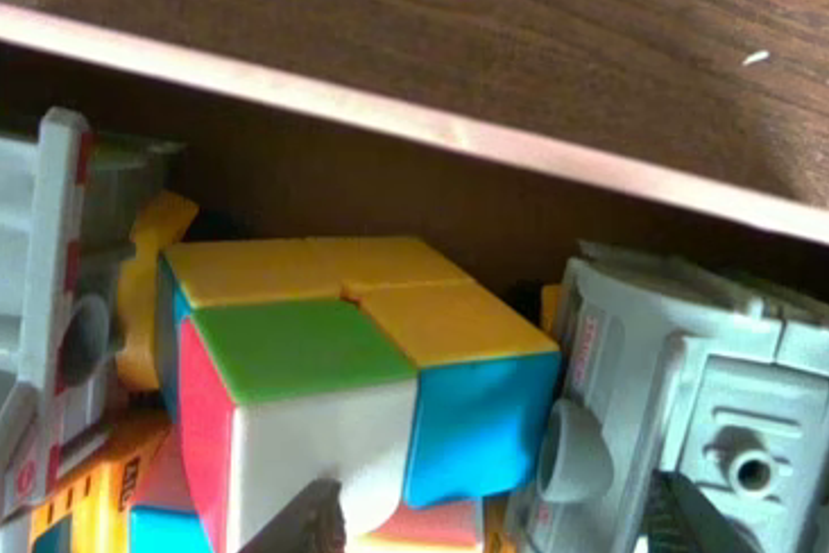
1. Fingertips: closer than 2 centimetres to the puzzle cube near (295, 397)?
No
